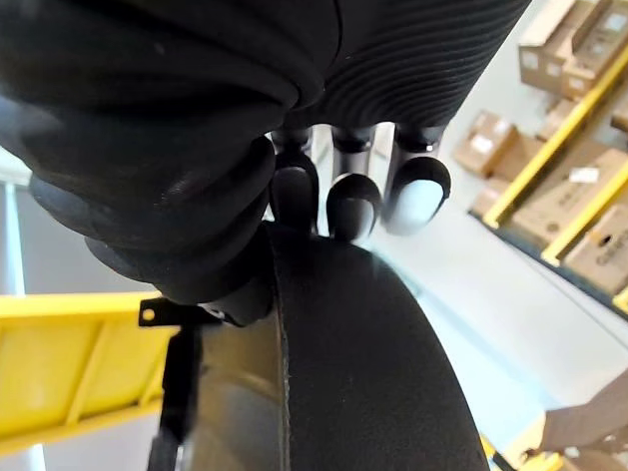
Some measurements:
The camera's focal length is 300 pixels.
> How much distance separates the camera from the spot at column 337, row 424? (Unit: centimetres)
The camera is 7.0 centimetres from the spot at column 337, row 424.
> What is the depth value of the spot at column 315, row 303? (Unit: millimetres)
About 86 millimetres from the camera.
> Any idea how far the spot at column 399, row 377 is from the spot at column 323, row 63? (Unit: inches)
Around 3.1 inches.
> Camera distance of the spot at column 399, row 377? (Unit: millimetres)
It's 81 millimetres away.
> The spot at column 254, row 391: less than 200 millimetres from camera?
Yes.
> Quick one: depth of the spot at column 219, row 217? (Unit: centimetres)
I'd estimate 6.9 centimetres.
